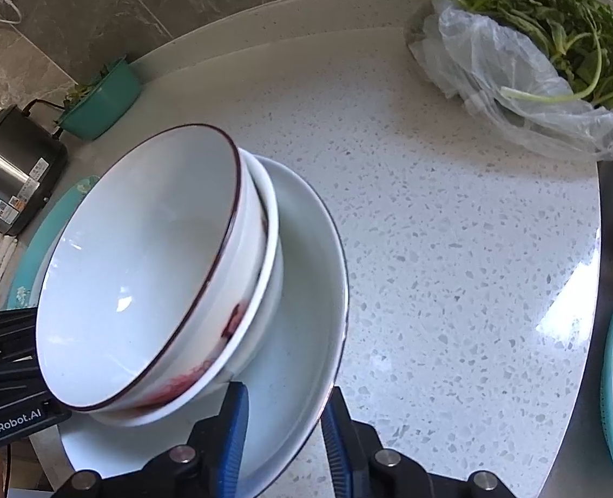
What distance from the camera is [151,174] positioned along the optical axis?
13.0cm

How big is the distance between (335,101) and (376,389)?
0.223m

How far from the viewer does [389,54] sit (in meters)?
0.277

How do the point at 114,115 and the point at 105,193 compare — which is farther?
the point at 114,115

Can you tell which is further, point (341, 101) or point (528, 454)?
point (341, 101)

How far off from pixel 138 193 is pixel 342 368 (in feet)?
0.401

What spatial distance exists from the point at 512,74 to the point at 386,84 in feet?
0.416

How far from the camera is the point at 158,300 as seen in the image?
0.138 m

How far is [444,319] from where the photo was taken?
139 mm

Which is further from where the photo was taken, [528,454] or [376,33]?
[376,33]

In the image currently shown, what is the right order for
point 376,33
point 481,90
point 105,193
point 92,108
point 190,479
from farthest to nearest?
point 92,108
point 376,33
point 481,90
point 105,193
point 190,479

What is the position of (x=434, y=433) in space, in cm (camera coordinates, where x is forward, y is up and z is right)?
(11.4, -7.3, 5.5)

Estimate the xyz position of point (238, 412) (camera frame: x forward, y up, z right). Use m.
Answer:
(0.086, -0.047, -0.020)

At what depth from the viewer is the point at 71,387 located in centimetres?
9.3

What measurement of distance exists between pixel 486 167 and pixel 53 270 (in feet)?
0.765

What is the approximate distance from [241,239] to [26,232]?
0.669 m

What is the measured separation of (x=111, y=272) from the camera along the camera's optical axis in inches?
5.33

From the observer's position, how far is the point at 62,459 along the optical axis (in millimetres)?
168

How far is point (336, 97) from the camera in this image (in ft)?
0.857

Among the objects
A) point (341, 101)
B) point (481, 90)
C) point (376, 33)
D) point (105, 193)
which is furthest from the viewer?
point (376, 33)

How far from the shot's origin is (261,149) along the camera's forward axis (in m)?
0.258

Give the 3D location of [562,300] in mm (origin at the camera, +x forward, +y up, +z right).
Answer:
(120, -17, 121)

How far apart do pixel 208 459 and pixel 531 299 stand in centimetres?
14.6
